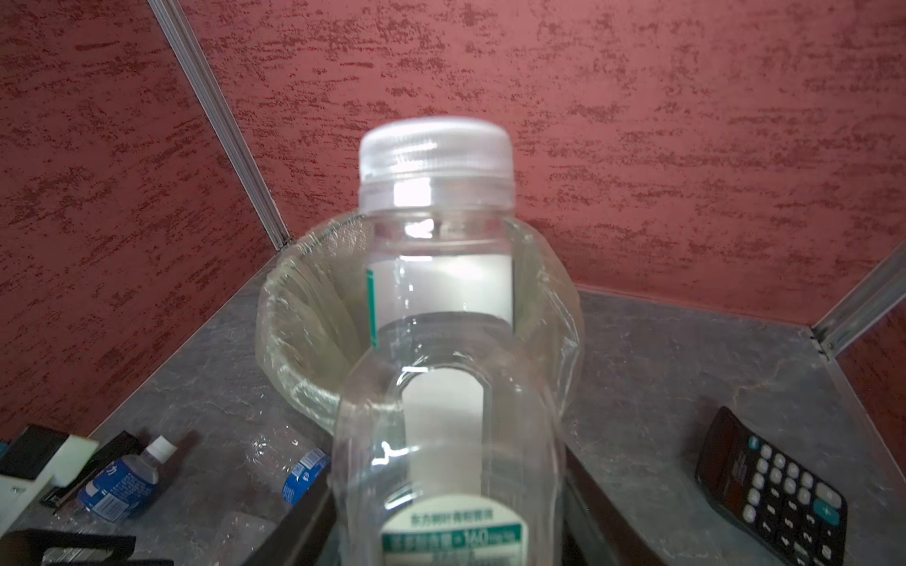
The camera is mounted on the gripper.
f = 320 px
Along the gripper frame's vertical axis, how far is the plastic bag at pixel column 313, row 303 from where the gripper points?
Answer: 8 cm down.
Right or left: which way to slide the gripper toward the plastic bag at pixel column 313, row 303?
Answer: Left.
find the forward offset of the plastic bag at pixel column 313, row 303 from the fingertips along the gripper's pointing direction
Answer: 22 cm.
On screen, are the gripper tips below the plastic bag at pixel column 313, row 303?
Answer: Yes.
